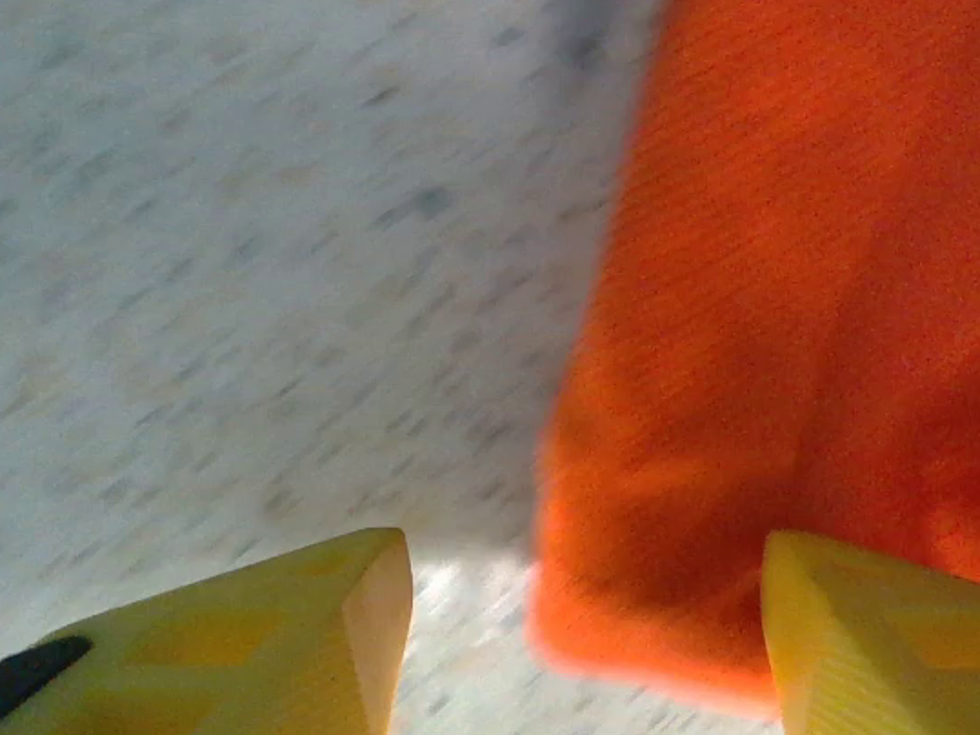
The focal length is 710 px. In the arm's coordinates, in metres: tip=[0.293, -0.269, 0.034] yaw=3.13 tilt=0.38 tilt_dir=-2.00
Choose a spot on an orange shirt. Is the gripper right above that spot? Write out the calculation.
Orange shirt: at (866, 239)
Going straight down, the gripper lands at: (568, 526)
Gap right in the picture ≈ 0.046 m
Gap up in the picture ≈ 0.043 m
Picture right, in the arm's axes = (cos(yaw), sin(yaw)) = (cos(3.13), sin(3.13)) = (-1.000, 0.012)
Picture up, in the arm's axes = (-sin(yaw), cos(yaw)) = (-0.012, -1.000)
Move = gap right * picture right + gap up * picture up = 0.046 * (-1.000, 0.012) + 0.043 * (-0.012, -1.000) = (-0.047, -0.042) m
Goal = tip + move = (0.293, -0.269) + (-0.047, -0.042) = (0.246, -0.311) m
Distance to move = sqrt((-0.047)^2 + (-0.042)^2) = 0.063 m
Lined up (within 0.02 m)? 0.063 >= 0.02, so no
